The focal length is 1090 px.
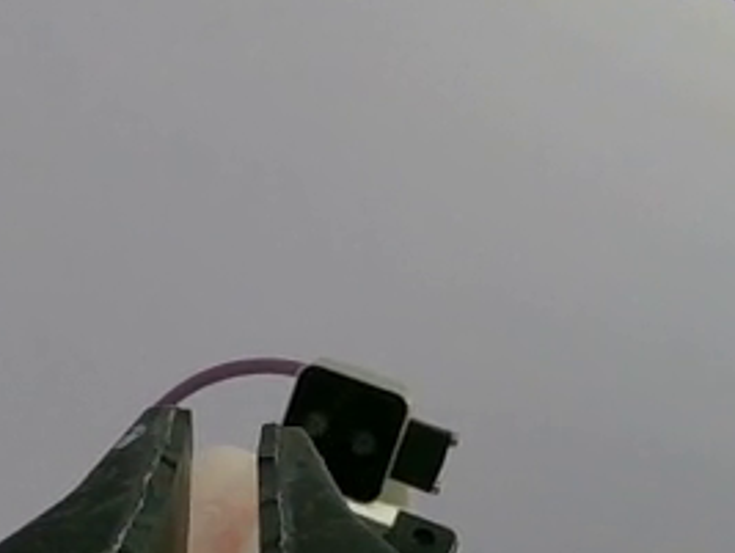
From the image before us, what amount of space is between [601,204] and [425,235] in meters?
0.134

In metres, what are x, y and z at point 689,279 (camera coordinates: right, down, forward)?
(0.236, 0.003, 0.828)

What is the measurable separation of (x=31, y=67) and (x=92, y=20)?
6.3 cm

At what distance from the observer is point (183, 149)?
85.4 centimetres

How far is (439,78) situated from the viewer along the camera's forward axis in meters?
0.861

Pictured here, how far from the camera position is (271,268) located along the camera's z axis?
835 millimetres

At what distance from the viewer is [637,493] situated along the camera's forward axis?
80.0 cm

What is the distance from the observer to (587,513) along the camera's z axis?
0.798 m

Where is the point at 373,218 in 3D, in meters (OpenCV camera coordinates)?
(0.002, -0.044, 0.840)

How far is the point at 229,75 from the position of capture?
0.864m

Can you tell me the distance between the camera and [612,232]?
0.835 metres

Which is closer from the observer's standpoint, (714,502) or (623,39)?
(714,502)

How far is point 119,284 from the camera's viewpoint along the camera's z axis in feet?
2.743

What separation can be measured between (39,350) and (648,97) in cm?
50.8

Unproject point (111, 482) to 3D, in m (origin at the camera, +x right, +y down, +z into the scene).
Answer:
(-0.027, 0.022, 0.113)

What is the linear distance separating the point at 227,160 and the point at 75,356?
7.63 inches

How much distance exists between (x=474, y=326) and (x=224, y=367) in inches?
7.52

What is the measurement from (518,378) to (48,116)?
42.5cm

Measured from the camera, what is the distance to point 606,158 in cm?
84.6
